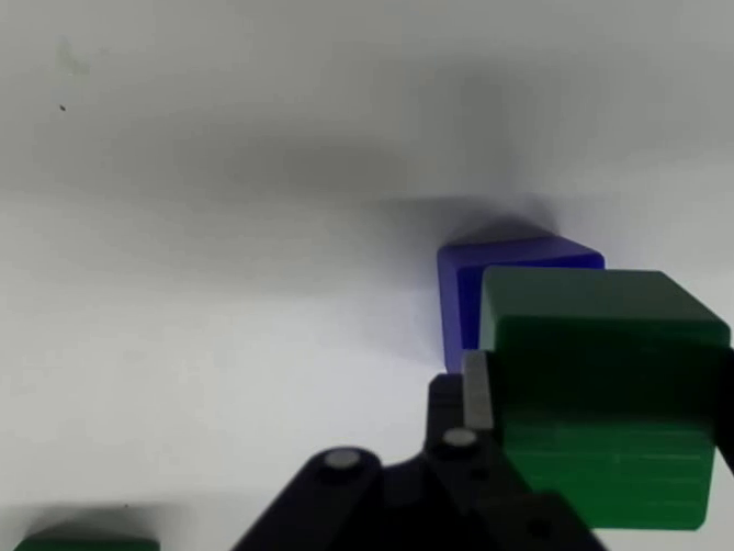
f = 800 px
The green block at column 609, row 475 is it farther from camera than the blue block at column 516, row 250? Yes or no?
no
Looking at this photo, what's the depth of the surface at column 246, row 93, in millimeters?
283
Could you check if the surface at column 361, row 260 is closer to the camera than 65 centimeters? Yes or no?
yes
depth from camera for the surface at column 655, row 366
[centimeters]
15.9
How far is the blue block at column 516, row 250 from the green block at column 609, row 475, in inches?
4.7
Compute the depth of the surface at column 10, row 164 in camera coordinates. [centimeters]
28.5
